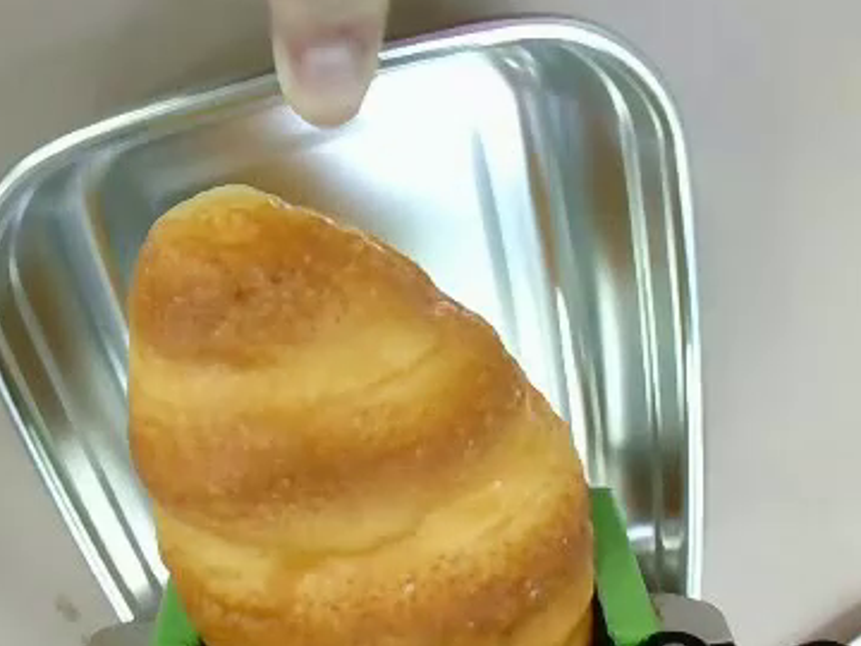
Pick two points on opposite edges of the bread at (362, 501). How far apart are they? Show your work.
Physical span ≈ 5.3 cm
Edge pixels: (169, 573), (564, 427)
Apparent span = √((564 − 169)² + (573 − 427)²) = 421 px
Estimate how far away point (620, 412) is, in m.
0.21
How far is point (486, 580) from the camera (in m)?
0.10
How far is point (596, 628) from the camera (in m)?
0.11
